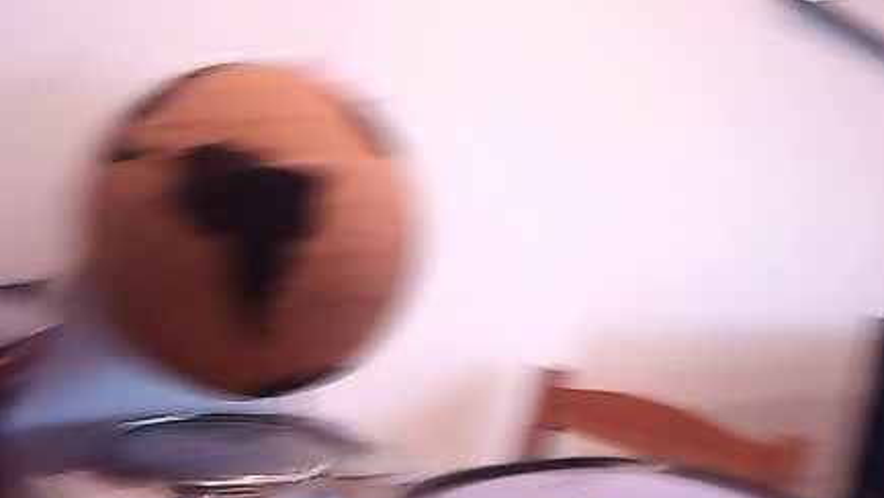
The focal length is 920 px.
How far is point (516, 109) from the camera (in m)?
0.98
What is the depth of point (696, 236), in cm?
124.6
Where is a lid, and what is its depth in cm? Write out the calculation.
Position in the image: (238, 447)
Edges: (113, 451), (342, 451)
Apparent size = 342 − 113 = 229 px
Physical size ≈ 15.0 cm
Depth = focal length × physical size / apparent size = 920 × 15.0 / 229 = 60.3 cm
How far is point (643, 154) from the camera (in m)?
1.14
